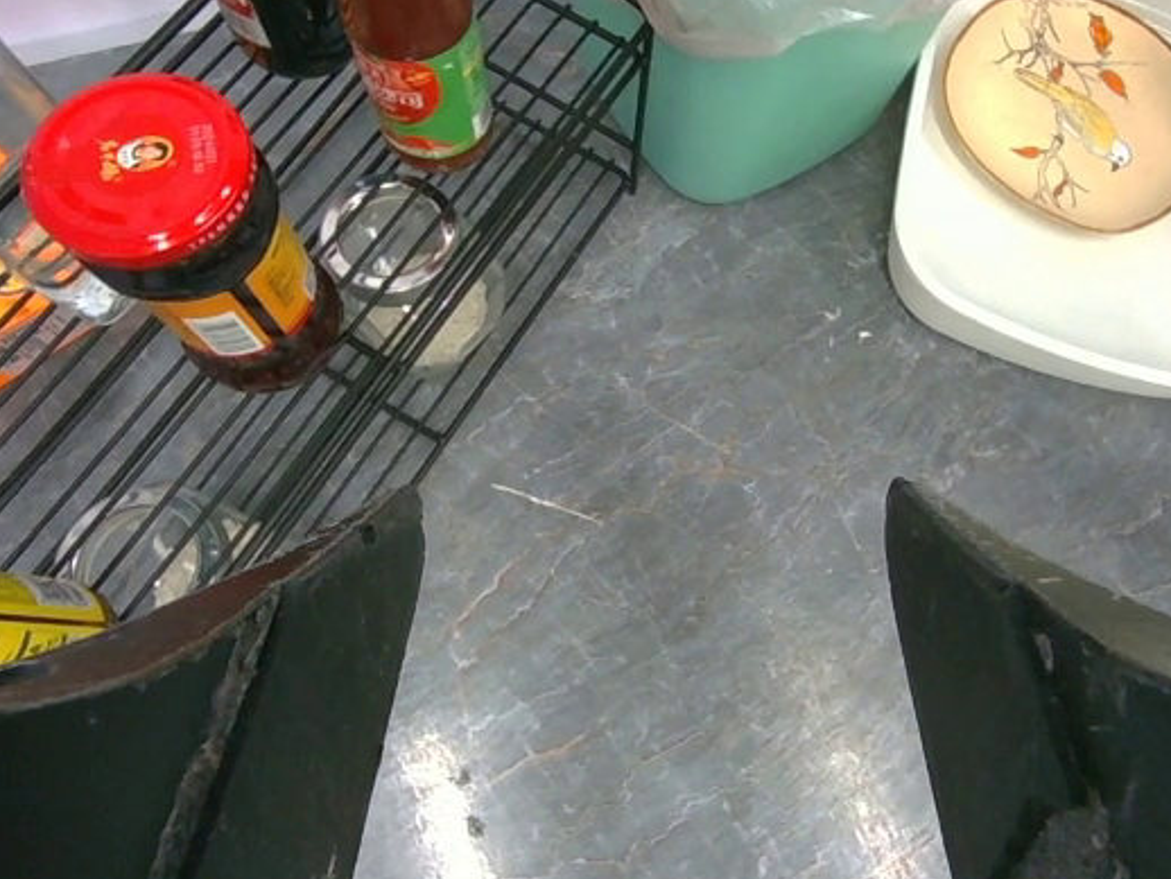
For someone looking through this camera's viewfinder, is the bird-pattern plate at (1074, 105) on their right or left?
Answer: right
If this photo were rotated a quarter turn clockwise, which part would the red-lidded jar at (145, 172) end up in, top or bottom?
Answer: top
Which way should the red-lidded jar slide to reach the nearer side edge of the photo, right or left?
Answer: left
